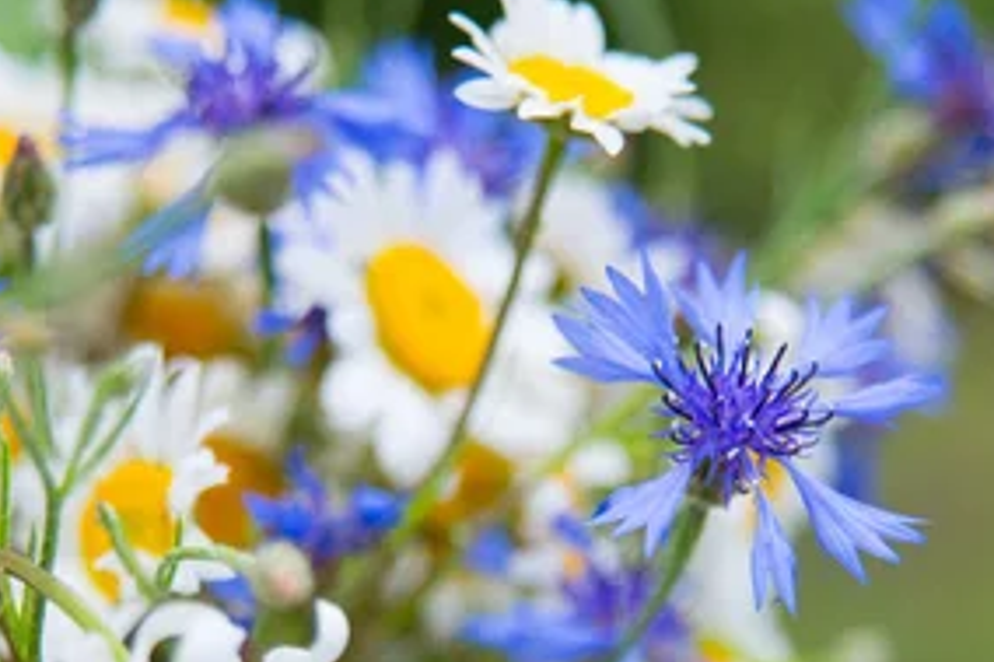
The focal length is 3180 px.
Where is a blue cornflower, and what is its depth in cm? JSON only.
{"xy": [743, 411], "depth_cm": 29.5}
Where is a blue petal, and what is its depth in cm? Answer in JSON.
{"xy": [852, 523], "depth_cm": 29.3}
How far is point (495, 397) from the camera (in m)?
0.346
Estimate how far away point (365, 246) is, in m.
0.348
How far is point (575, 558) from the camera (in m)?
0.355
